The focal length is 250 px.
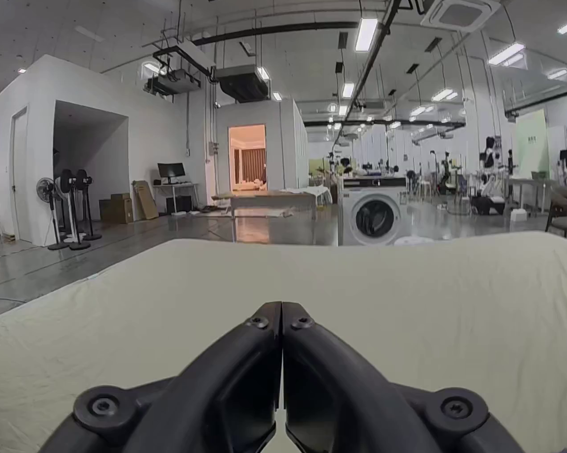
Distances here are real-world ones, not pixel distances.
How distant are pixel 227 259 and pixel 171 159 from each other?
6.317 m

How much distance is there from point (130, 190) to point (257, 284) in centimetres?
533.6

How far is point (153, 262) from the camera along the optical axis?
2.947 feet

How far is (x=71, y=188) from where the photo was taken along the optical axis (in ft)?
9.014

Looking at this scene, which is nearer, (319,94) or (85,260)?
(85,260)

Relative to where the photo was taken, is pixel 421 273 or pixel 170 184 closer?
pixel 421 273

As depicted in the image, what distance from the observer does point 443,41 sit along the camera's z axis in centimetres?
557.8

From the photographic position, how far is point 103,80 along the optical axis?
140.83 inches

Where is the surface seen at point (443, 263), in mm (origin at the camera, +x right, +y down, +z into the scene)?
(561, 144, 774)

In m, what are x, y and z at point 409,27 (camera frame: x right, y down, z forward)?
(3.832, -5.766, 5.241)

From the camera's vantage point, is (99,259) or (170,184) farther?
(170,184)

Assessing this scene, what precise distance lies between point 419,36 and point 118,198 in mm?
9596

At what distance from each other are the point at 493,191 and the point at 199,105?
7.630 meters

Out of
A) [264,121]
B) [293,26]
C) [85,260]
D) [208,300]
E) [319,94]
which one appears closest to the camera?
[208,300]

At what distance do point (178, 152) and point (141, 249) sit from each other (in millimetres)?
4367

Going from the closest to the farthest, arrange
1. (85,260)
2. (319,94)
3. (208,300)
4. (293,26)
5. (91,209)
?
(208,300) → (85,260) → (293,26) → (91,209) → (319,94)

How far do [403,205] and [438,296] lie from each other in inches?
67.34

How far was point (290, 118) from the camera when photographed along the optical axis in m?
6.805

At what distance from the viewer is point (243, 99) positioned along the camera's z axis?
656.5 centimetres

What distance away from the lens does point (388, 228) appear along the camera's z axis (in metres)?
2.213

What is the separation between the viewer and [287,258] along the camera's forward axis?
961 mm

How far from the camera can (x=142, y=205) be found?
198.21 inches

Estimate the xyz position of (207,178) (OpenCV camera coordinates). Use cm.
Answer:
(-212.7, -131.7, 673.2)
